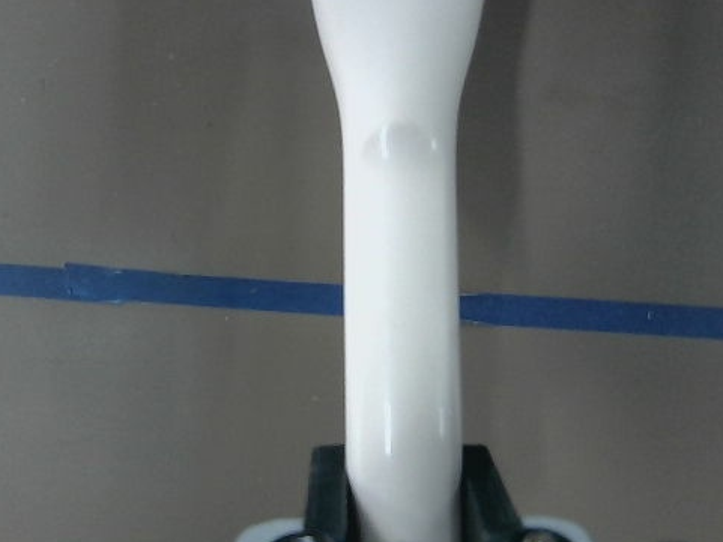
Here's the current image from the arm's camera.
Q: I'm checking: the spot at x=299, y=83 further than 8 centimetres from the camera?
A: Yes
Q: how far the spot at x=314, y=305 from the spot at x=317, y=104
[centimeters]
A: Approx. 5.9 centimetres
Q: Give an estimate of the distance between the spot at x=299, y=83 and the spot at x=498, y=383. [centimeters]
A: Approx. 10.6 centimetres
Q: What depth does the camera see the spot at x=314, y=305 at (centimeters)?
A: Approx. 20.6 centimetres
Q: What distance separates the spot at x=157, y=191 from the spot at x=632, y=215 (centimeters)?
A: Approx. 13.5 centimetres
Q: what is distance of the spot at x=478, y=138 to the camera
[centimeters]
A: Approx. 19.2 centimetres
